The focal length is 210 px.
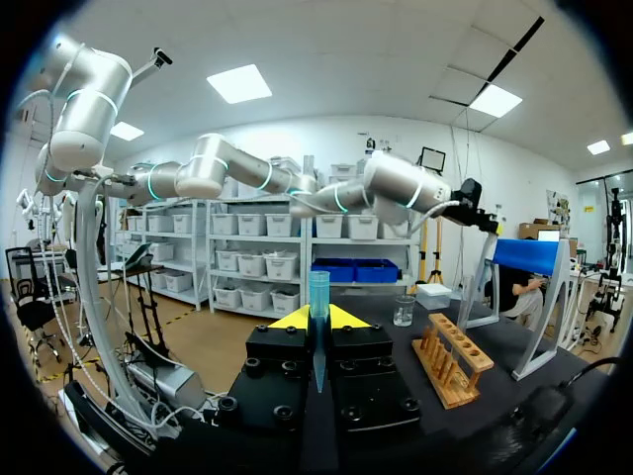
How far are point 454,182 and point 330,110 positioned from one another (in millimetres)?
1937

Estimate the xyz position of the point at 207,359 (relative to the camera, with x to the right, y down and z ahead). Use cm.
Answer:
(-91.2, 103.1, 125.9)

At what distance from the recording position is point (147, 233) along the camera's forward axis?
2321 millimetres

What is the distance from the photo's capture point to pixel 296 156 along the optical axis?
2612mm

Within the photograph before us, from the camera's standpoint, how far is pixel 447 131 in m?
2.387

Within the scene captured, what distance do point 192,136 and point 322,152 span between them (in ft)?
7.581

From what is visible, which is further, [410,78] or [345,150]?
[345,150]

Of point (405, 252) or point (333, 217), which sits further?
point (405, 252)

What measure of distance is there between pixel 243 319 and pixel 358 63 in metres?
2.978

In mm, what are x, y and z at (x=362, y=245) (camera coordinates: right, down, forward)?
(514, 180, 2541)

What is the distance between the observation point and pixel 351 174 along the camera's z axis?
2.122 metres

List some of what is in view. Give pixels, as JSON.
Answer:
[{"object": "rack", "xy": [452, 361]}]

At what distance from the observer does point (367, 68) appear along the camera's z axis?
1.568m

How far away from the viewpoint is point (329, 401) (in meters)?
0.264

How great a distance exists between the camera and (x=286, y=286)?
243.1 cm

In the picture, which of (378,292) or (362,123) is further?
(362,123)

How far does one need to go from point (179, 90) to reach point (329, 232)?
247.7 cm

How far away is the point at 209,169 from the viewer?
0.484m
